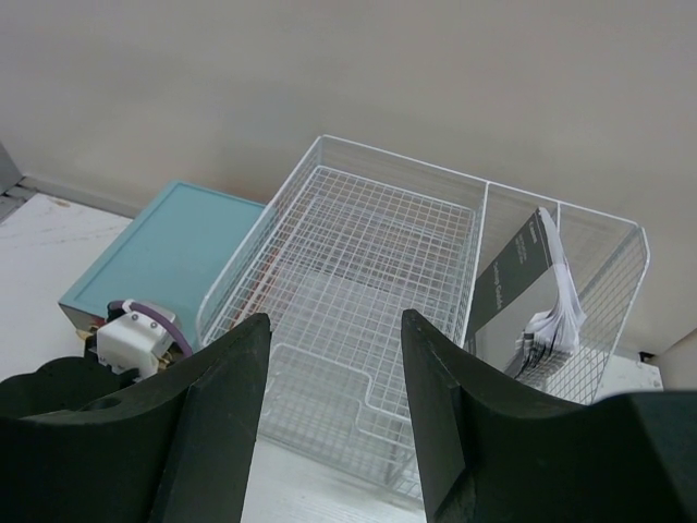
> Please report the distance between the lens and the surface at column 638, row 128.
A. 241 millimeters
B. 75 millimeters
C. 432 millimeters
D. 135 millimeters
C
> Depth estimate for the surface at column 242, row 489, please.
A. 49 millimeters
B. 107 millimeters
B
> Measure how far the surface at column 475, row 290 and the surface at column 284, row 155 are from each other.
A. 84 millimeters
B. 622 millimeters
C. 164 millimeters
D. 320 millimeters
D
> What depth would a depth sensor at the camera report for the surface at column 284, row 155?
A. 292 millimeters
B. 1205 millimeters
C. 593 millimeters
D. 2446 millimeters
C
